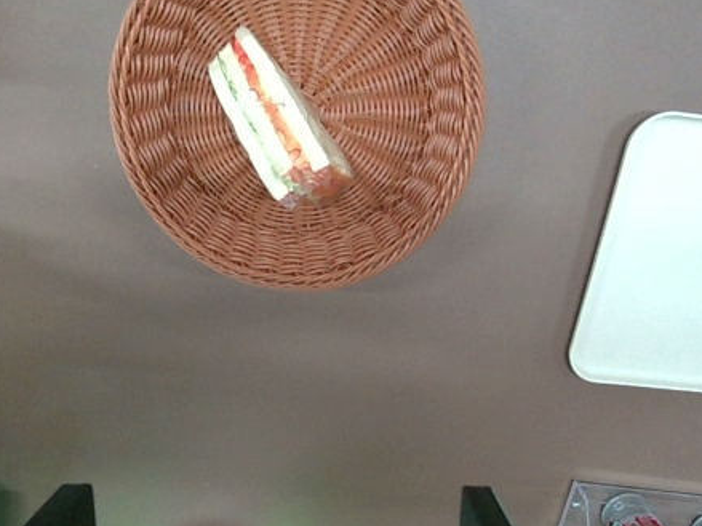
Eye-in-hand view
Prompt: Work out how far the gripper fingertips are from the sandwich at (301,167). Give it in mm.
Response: 301 mm

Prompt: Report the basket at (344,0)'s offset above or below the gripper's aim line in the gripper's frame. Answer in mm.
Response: Up by 228 mm

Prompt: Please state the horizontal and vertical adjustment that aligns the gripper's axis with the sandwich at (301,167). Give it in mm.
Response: Left by 5 mm, then up by 96 mm

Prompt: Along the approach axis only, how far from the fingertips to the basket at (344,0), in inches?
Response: 14.5 in

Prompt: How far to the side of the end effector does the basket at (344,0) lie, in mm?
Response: Right by 27 mm

